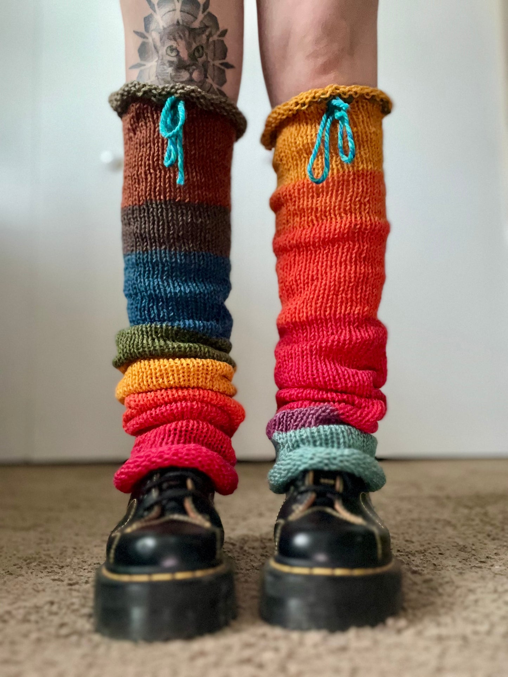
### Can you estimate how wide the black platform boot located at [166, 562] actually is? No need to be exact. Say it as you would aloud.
Four inches

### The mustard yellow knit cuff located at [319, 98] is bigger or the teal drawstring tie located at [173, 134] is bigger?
The mustard yellow knit cuff

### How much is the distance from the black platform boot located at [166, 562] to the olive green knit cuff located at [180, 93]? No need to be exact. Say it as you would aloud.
Eighteen inches

